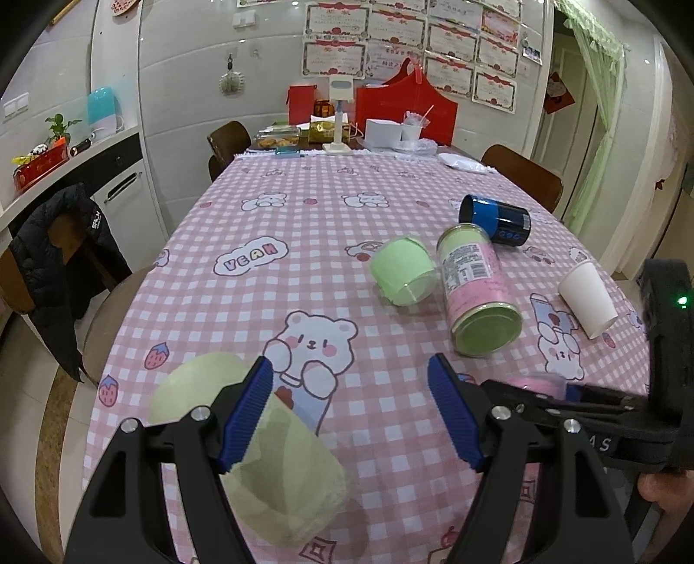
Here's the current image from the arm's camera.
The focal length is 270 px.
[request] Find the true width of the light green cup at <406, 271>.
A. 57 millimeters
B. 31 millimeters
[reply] A
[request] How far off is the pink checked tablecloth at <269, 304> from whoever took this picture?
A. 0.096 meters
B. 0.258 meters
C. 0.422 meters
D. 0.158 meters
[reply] B
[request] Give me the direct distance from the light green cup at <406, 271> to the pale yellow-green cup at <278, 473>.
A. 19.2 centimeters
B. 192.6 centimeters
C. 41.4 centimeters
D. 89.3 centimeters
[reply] A
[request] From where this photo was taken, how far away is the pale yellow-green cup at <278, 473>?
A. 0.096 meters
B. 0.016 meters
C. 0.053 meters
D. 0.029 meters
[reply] A
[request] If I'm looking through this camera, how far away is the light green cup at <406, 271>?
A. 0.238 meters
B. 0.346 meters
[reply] A
